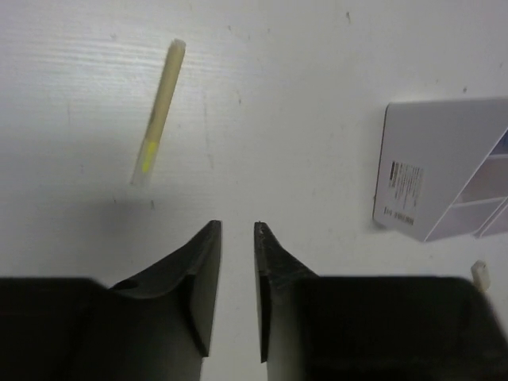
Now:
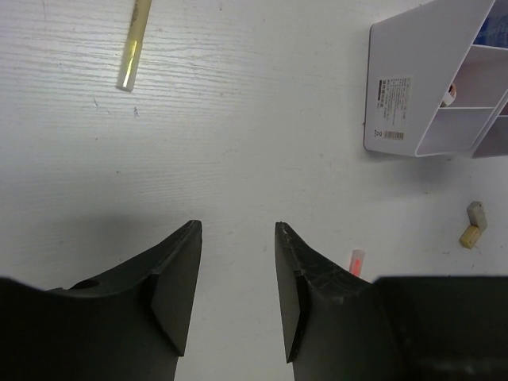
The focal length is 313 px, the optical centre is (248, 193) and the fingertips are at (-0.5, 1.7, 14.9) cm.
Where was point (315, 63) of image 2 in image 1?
[330, 145]
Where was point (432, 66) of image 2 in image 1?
[446, 166]
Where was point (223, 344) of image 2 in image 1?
out of view
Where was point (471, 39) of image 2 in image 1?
[487, 153]
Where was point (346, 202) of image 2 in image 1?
[352, 271]
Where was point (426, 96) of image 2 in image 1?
[438, 193]
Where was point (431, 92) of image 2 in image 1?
[442, 191]
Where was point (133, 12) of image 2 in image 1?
[151, 115]
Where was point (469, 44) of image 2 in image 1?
[484, 157]
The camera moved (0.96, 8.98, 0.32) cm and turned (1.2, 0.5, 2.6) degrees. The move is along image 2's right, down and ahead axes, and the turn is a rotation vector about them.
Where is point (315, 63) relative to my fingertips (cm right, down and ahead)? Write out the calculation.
In image 1: (330, 145)
Lens distortion: small
With the camera's turn undone = (330, 145) rotated by (-1.2, -0.5, -2.6) degrees = (325, 148)
Disparity in y = 148 - 63 = 85 px
Pixels from centre = 148 - 193 = -45 px
Depth = (focal length * move down - pixels from centre * move ahead) / disparity = (313 * 8.98 - (-45) * 0.32) / 85 = (2810.74 - (-14.4)) / 85 = 2825.14 / 85 = 33.2 cm
Right of the camera = (x - centre x) * depth / focal length = (315 - 248) * 33.2 / 313 = 7.1 cm
Down from the camera = (y - centre y) * depth / focal length = (63 - 193) * 33.2 / 313 = -13.8 cm
Offset = (right, down, depth) - fingertips = (7.1, -13.8, 33.2) - (-0.5, 1.7, 14.9) = (7.6, -15.5, 18.3) cm
Would the fingertips close on that exact spot? no
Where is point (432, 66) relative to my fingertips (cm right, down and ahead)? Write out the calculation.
In image 1: (446, 166)
Lens distortion: small
With the camera's turn undone = (446, 166) rotated by (-1.2, -0.5, -2.6) degrees = (441, 164)
Disparity in y = 164 - 66 = 98 px
Pixels from centre = 164 - 193 = -29 px
Depth = (focal length * move down - pixels from centre * move ahead) / disparity = (313 * 8.98 - (-29) * 0.32) / 98 = (2810.74 - (-9.28)) / 98 = 2820.02 / 98 = 28.8 cm
Right of the camera ≈ 17.3 cm
Down from the camera ≈ -11.9 cm
Offset = (right, down, depth) - fingertips = (17.3, -11.9, 28.8) - (-0.5, 1.7, 14.9) = (17.8, -13.6, 13.9) cm
Would the fingertips close on that exact spot? no
